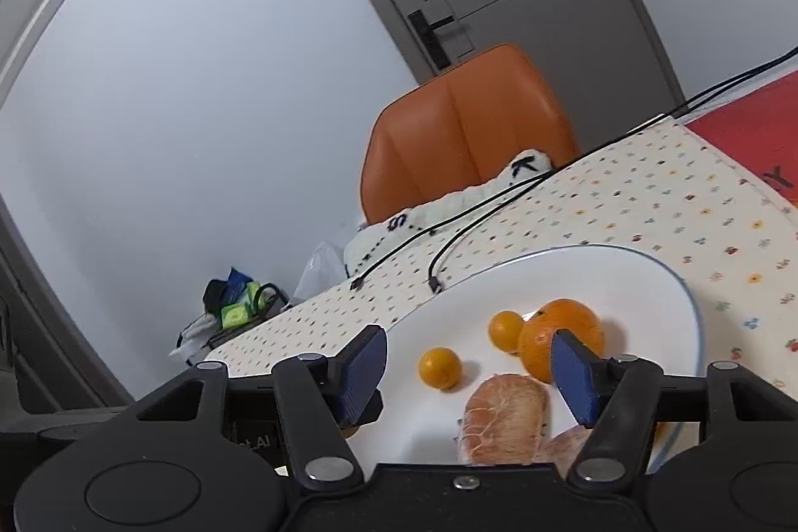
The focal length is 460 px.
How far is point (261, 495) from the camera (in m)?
0.047
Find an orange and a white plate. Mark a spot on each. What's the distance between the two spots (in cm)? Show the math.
Orange: at (506, 323), depth ≈ 25.2 cm
White plate: at (647, 309), depth ≈ 20.0 cm
Difference across the image ≈ 6.3 cm
Depth difference = 25.2 − 20.0 = 5.2 cm
Total distance = √(difference across the image² + depth difference²) = √(6.3² + 5.2²) = 8.2 cm
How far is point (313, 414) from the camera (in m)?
0.072
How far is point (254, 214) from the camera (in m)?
1.831
